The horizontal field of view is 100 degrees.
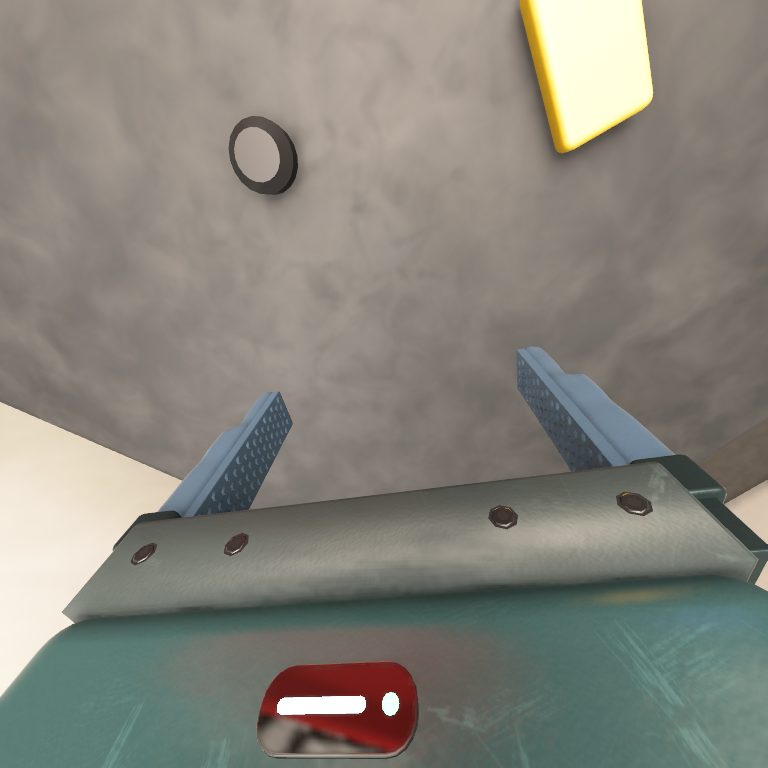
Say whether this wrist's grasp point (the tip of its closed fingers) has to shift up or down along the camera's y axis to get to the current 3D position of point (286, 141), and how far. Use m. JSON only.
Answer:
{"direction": "up", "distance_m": 0.141}

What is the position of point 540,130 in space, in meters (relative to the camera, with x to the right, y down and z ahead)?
(0.090, -0.146, 0.185)

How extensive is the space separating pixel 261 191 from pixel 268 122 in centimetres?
3.5

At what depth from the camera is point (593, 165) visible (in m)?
0.19

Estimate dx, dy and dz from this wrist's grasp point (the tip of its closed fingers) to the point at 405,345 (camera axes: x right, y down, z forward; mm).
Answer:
(11, -33, 99)

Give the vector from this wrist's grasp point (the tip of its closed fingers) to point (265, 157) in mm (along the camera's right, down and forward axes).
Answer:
(-73, -132, 31)

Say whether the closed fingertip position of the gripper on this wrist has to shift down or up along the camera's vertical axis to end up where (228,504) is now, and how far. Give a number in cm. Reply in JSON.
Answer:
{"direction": "down", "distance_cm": 3.8}

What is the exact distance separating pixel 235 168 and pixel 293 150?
3.6cm

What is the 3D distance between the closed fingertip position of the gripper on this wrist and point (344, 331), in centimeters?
11.1

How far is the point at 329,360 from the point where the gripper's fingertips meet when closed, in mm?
121

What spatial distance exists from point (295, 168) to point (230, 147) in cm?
3.7

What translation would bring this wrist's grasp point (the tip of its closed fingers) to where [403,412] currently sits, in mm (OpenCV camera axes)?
(12, 22, 129)

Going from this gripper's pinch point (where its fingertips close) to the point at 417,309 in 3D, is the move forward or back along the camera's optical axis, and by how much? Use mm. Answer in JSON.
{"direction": "forward", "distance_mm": 85}

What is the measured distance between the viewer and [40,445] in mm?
1128

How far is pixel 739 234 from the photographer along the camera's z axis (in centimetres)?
20.5

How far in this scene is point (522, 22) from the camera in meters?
0.16

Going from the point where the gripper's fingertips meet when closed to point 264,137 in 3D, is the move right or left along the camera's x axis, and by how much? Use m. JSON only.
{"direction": "left", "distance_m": 0.072}

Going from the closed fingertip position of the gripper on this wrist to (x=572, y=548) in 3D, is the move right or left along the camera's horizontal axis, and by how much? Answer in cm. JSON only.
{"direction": "right", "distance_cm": 2.3}

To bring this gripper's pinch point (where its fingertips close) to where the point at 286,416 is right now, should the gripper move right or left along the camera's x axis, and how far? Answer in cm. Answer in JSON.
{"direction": "left", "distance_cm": 5.3}

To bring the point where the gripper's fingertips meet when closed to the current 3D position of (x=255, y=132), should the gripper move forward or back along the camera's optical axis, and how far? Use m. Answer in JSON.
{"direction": "forward", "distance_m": 0.025}
